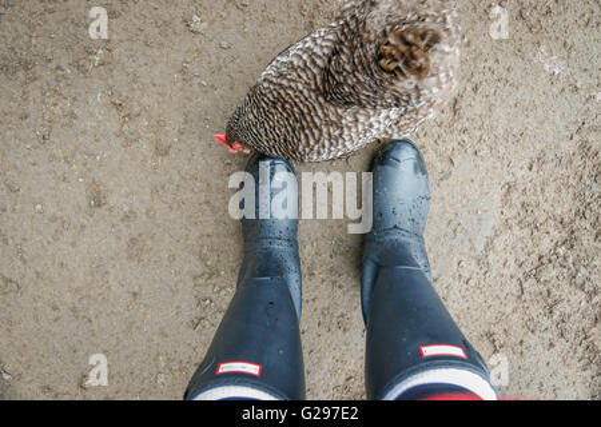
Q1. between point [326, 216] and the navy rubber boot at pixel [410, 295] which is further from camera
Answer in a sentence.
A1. Out of point [326, 216] and the navy rubber boot at pixel [410, 295], the one further from the camera is point [326, 216].

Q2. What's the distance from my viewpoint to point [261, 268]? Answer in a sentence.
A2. The z-distance from the camera to point [261, 268] is 788 mm.

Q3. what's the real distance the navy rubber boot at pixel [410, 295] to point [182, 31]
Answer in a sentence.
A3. The direct distance between the navy rubber boot at pixel [410, 295] and point [182, 31] works out to 590 mm.

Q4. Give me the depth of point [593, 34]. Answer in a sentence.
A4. The image puts point [593, 34] at a depth of 881 mm.

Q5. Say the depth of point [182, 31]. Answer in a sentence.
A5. Along the camera's viewing axis, point [182, 31] is 874 mm out.

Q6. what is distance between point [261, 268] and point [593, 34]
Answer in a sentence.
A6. Point [261, 268] and point [593, 34] are 711 mm apart.

